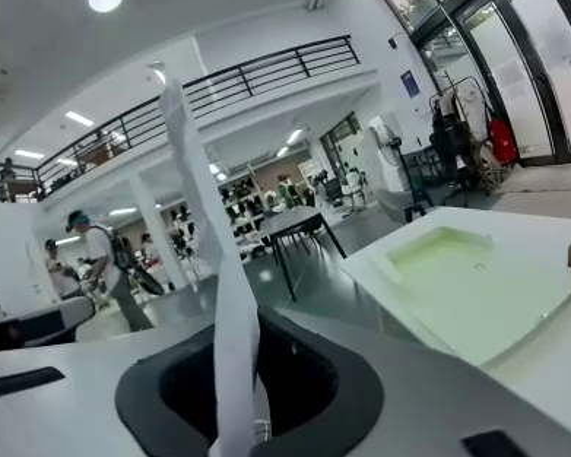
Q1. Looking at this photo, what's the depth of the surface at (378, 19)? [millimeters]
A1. about 2882 millimeters

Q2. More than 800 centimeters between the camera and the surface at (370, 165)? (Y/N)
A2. N

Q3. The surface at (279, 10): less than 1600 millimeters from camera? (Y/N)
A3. N

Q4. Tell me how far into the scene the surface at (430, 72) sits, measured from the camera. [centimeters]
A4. about 295.7 centimeters

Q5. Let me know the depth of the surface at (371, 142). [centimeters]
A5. about 448.0 centimeters

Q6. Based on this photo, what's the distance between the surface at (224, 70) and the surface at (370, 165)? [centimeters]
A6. about 377.4 centimeters

